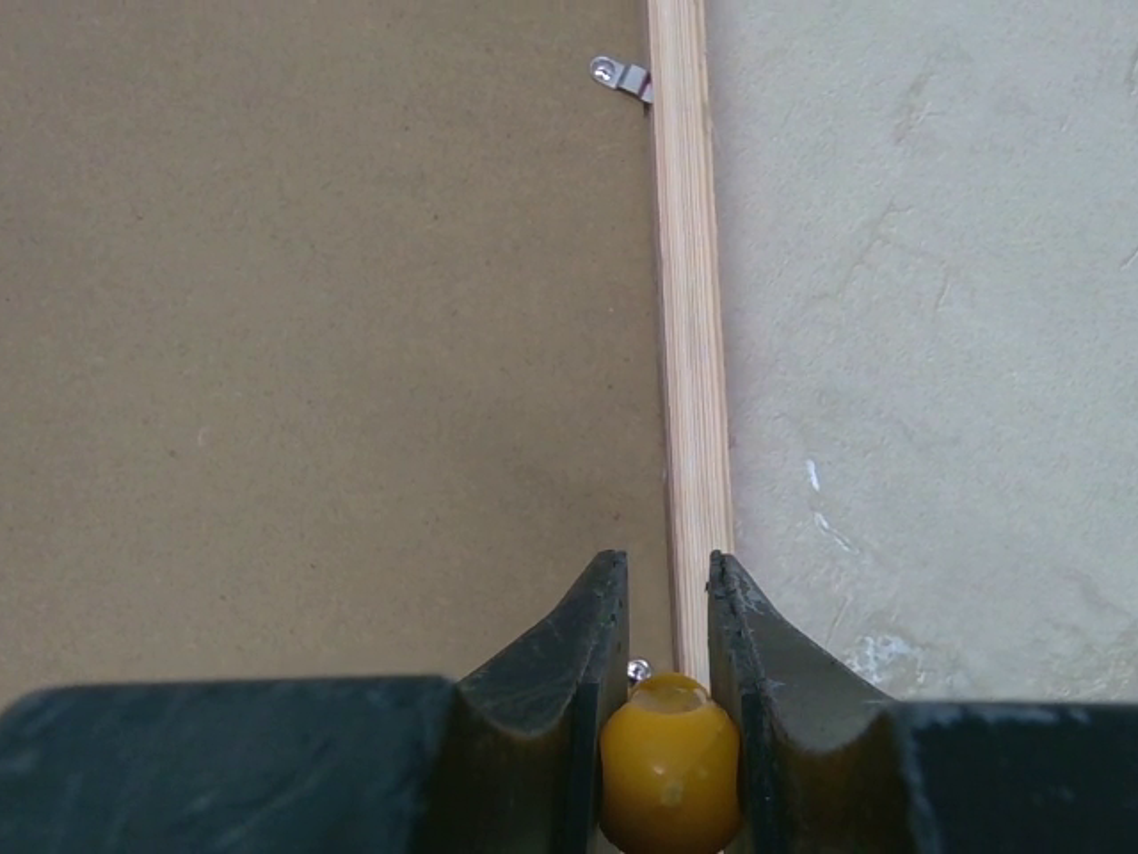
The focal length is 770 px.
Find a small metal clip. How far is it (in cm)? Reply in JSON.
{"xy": [619, 75], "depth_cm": 21.6}
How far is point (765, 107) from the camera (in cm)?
23.1
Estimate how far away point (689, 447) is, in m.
0.21
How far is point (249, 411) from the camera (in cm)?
20.0
